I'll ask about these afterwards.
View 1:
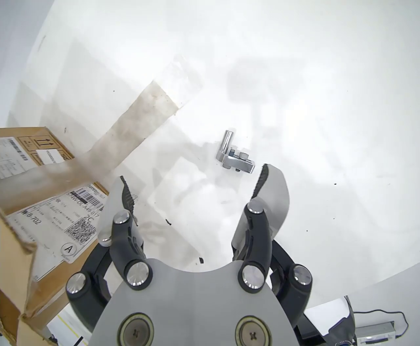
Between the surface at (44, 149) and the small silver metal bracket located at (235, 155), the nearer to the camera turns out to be the small silver metal bracket located at (235, 155).
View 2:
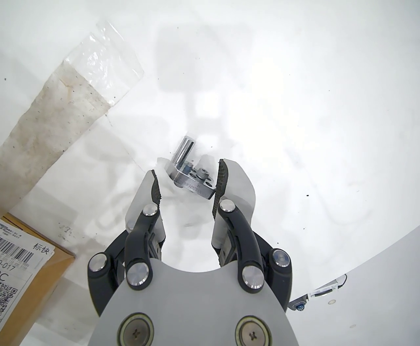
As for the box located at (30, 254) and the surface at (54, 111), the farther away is the box located at (30, 254).
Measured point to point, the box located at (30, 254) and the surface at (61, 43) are twenty centimetres apart.
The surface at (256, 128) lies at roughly thirteen centimetres from the camera.
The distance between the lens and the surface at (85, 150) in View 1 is twenty-five centimetres.
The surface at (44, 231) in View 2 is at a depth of seventeen centimetres.
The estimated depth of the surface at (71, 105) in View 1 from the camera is twenty-four centimetres.
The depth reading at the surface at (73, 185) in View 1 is twenty-two centimetres.
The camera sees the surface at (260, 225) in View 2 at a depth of sixteen centimetres.
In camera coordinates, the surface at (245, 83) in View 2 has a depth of twelve centimetres.
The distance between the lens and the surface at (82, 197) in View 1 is twenty-two centimetres.
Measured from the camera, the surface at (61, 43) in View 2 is eleven centimetres away.
